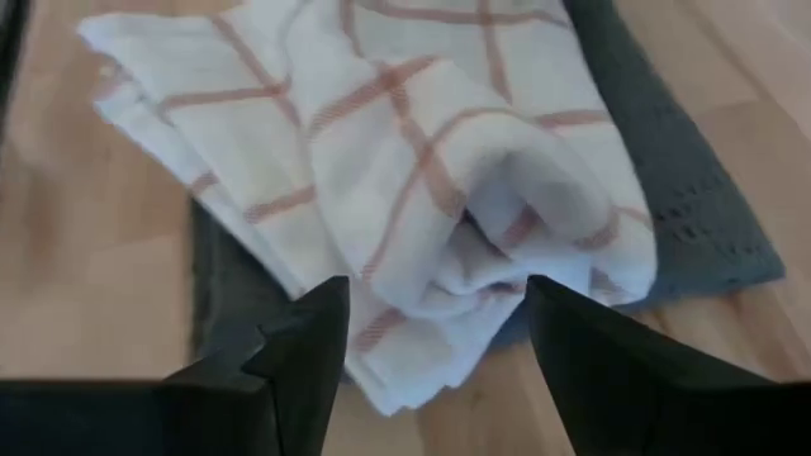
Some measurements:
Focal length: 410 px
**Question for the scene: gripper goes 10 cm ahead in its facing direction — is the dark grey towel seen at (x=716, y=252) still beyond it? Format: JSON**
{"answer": false}

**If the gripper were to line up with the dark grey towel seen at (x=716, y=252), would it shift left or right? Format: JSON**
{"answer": "right"}

